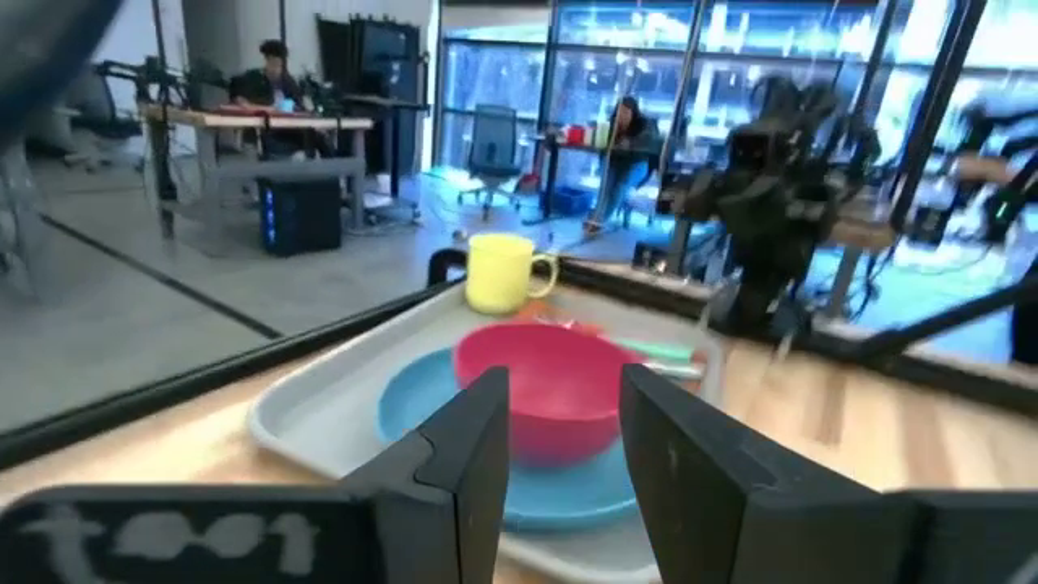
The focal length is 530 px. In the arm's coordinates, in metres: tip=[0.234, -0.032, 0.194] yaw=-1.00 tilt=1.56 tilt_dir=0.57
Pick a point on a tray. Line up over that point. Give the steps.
Tray: at (308, 412)
Spot straight below the gripper: below the image
Gap right in the image ≈ -0.168 m
Gap up in the image ≈ 0.294 m
Image right, in the arm's axes = (cos(yaw), sin(yaw)) = (cos(-1.00), sin(-1.00)) = (0.540, -0.841)
Image up, in the arm's axes = (-sin(yaw), cos(yaw)) = (0.841, 0.540)
Move = gap right * image right + gap up * image up = -0.168 * (0.540, -0.841) + 0.294 * (0.841, 0.540) = (0.157, 0.300) m
Target = tip + move = (0.234, -0.032) + (0.157, 0.300) = (0.391, 0.268) m
Distance to move = sqrt(0.157^2 + 0.300^2) = 0.339 m
Lined up to begin with (within 0.02 m)? 0.339 >= 0.02, so no
